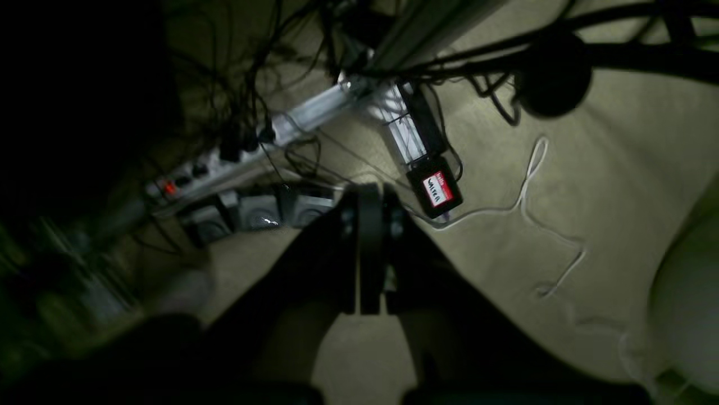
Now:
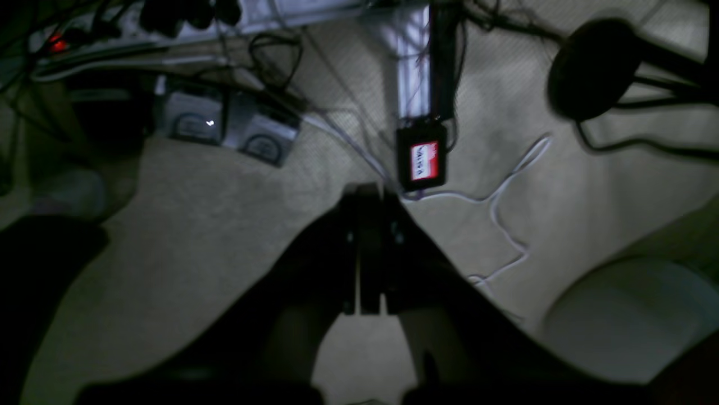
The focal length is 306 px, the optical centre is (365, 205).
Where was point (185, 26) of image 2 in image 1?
[244, 153]
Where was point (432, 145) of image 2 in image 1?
[438, 174]
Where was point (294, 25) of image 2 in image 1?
[310, 129]
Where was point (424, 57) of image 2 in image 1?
[406, 115]
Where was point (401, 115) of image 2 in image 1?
[406, 161]
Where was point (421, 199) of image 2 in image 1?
[452, 224]
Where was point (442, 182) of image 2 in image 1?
[461, 201]
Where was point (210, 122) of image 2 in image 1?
[270, 212]
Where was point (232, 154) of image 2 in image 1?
[290, 231]
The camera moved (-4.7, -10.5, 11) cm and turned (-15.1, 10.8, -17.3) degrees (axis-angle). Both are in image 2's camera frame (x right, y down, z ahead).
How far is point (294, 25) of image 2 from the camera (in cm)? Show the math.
In image 1: (310, 129)
Lens distortion: small
With the camera's turn undone = (310, 129) rotated by (15.1, -10.8, 17.3) degrees = (281, 4)
Disparity in y = 4 - 25 = -21 px
Pixels from centre = 4 - 205 = -201 px
Depth = (focal length × move down - pixels from centre × move ahead) / disparity = (306 × (-10.5) - (-201) × 11) / (-21) = (-3213 - (-2211)) / (-21) = -1002 / (-21) = 47.7 cm
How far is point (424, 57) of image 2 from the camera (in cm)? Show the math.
In image 1: (406, 115)
Lens distortion: small
With the camera's turn undone = (406, 115) rotated by (15.1, -10.8, 17.3) degrees = (390, 31)
Disparity in x = 390 - 424 = -34 px
Pixels from centre = 390 - 365 = 25 px
Depth = (focal length × move right - pixels from centre × move ahead) / disparity = (306 × (-4.7) - 25 × 11) / (-34) = (-1438.2 - 275) / (-34) = -1713.2 / (-34) = 50.4 cm
